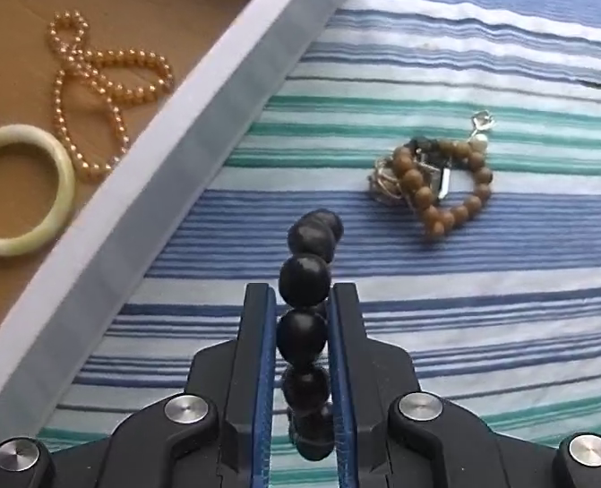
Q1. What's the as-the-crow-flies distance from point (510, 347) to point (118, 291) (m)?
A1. 0.221

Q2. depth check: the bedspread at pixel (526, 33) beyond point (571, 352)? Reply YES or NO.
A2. YES

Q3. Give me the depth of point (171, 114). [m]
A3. 0.211

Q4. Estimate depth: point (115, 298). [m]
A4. 0.262

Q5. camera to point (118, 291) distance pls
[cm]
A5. 25.8

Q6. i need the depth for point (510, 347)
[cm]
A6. 31.0

